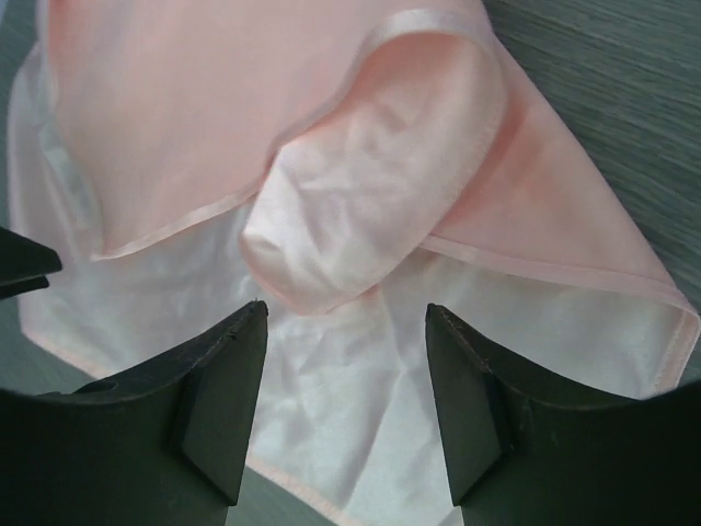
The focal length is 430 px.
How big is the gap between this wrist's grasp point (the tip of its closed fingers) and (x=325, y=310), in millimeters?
73

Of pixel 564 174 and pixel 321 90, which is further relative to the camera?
pixel 321 90

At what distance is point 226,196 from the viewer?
0.26 metres

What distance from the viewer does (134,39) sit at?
29.1cm

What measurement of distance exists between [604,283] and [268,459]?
0.20 meters

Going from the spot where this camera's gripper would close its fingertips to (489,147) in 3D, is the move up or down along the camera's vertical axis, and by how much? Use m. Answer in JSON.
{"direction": "up", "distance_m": 0.068}

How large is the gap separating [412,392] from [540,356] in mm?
61

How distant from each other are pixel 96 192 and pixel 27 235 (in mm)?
92

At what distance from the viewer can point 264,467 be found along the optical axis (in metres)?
0.24

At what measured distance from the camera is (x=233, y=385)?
4.25 inches

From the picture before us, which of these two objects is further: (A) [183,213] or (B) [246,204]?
(A) [183,213]

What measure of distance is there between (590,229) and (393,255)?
3.27 inches

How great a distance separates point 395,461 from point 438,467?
21mm

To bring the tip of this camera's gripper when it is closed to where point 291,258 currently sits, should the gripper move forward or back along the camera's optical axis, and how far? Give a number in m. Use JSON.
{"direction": "forward", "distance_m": 0.061}

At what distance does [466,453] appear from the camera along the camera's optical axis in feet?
0.32

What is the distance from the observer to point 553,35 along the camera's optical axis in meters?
0.18

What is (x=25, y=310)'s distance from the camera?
34.7 cm

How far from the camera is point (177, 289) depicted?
0.27 meters

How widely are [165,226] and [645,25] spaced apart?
27.0 cm

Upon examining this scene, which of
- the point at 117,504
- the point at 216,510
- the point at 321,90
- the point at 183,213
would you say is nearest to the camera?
the point at 117,504

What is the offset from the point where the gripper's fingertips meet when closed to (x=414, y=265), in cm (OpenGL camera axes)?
(3.3, 1.6, -5.7)

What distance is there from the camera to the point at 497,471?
0.08 meters

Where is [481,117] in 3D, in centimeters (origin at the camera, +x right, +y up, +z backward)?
(5.5, 6.1, -18.0)

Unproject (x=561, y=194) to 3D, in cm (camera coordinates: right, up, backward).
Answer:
(8.8, 2.9, -17.9)

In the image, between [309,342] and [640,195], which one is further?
[309,342]

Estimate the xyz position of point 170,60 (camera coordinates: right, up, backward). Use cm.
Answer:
(-11.8, 13.1, -27.6)

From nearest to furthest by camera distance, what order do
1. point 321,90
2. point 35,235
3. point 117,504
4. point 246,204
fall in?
1. point 117,504
2. point 321,90
3. point 246,204
4. point 35,235
